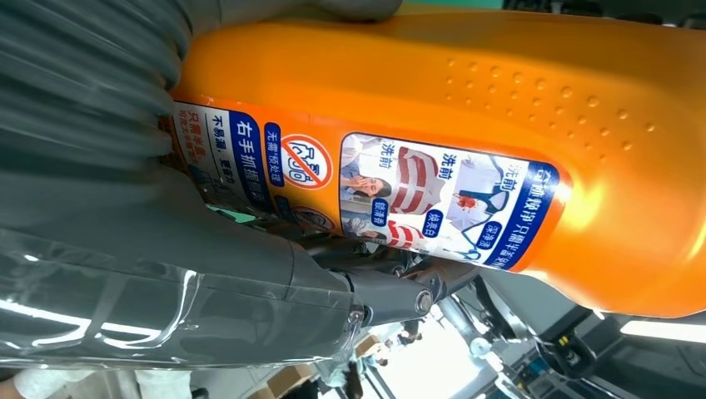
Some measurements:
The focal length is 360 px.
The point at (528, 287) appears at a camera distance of 1.2 m.
